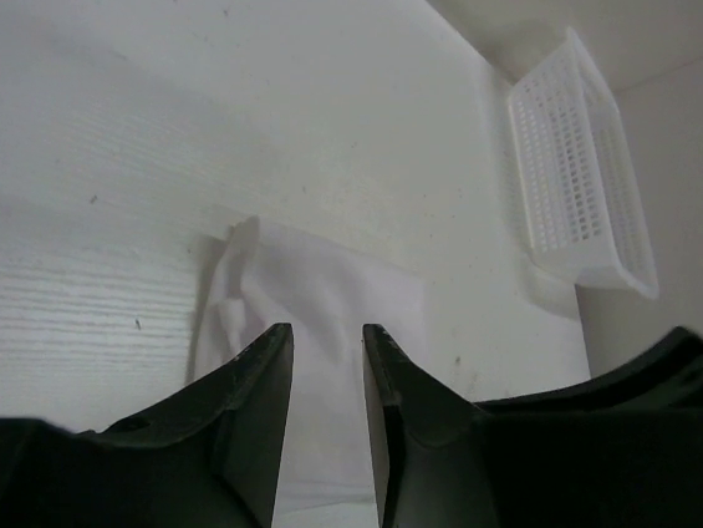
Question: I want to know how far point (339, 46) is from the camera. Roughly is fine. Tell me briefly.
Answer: 425 millimeters from the camera.

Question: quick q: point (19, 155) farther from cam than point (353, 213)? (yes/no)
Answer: No

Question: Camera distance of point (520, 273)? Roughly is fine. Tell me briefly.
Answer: About 608 millimeters from the camera.

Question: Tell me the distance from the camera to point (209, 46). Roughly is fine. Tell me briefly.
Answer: I'd say 314 millimeters.

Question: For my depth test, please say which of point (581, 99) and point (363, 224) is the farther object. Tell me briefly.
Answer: Point (581, 99).

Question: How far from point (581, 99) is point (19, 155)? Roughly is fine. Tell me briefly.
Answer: Around 607 millimeters, point to point.

